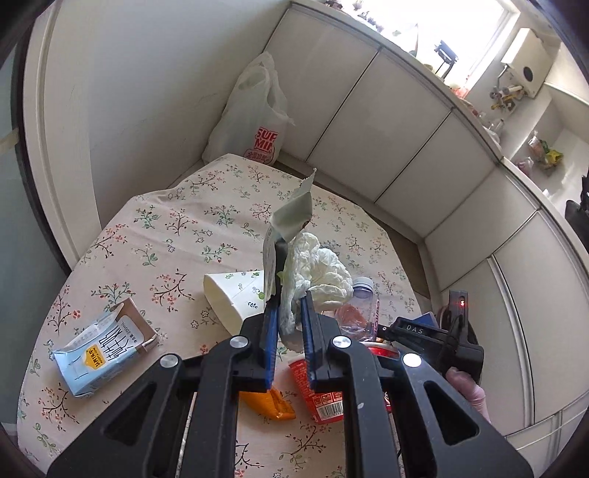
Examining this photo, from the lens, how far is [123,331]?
0.543 feet

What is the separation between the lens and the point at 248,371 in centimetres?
6.6

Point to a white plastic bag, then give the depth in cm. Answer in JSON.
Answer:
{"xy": [258, 118], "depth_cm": 70.7}

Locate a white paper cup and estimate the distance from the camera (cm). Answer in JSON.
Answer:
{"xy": [232, 298], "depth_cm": 23.0}

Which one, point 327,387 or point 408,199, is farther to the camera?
point 408,199

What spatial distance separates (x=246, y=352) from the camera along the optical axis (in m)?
0.072

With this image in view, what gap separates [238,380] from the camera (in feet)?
0.206

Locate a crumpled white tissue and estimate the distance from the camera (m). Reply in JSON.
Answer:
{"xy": [317, 268], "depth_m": 0.137}

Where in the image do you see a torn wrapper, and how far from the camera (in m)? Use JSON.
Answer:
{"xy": [291, 221], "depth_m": 0.115}

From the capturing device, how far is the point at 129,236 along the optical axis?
0.252 metres

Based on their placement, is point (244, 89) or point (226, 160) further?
point (244, 89)

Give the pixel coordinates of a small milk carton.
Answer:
(99,353)

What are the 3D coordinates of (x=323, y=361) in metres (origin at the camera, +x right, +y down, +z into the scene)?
(0.011, 0.040, 0.069)

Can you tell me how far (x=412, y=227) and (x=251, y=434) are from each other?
125.3cm

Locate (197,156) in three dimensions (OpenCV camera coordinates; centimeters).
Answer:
(-35.1, -33.1, 76.9)

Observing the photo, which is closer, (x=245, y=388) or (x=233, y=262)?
(x=245, y=388)

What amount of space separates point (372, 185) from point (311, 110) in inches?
18.22

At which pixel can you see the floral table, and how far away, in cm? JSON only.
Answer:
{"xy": [191, 221], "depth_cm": 32.1}

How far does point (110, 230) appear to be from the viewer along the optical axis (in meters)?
0.240

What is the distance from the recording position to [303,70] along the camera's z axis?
71.3cm

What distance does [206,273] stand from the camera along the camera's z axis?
28.2cm

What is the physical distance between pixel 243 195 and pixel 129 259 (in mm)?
238

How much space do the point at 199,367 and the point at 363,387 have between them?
54 mm
